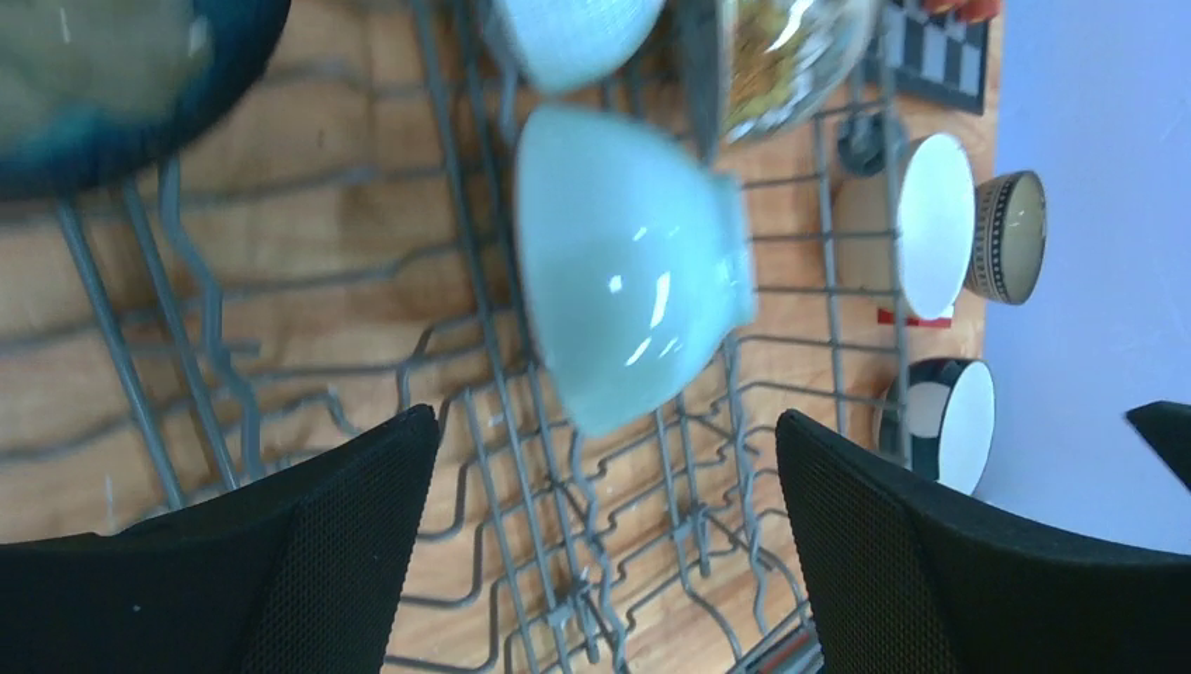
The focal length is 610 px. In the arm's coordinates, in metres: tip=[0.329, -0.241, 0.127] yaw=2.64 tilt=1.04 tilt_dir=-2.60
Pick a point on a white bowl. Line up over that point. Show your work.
White bowl: at (634, 259)
Where the gripper would land: (417, 379)
Offset right in the image ~ 0.026 m
Offset up in the image ~ 0.043 m
Image right, in the arm's axes = (cos(yaw), sin(yaw)) = (cos(2.64), sin(2.64)) = (-0.877, 0.481)
Image up, in the arm's axes = (-sin(yaw), cos(yaw)) = (-0.481, -0.877)
Move = offset right * image right + offset up * image up = 0.026 * (-0.877, 0.481) + 0.043 * (-0.481, -0.877) = (-0.043, -0.025) m
Target = tip + move = (0.329, -0.241) + (-0.043, -0.025) = (0.286, -0.266) m
Distance to move = sqrt((-0.043)**2 + (-0.025)**2) = 0.050 m
Lined up before the move (within 0.02 m)? 0.050 >= 0.02, so no
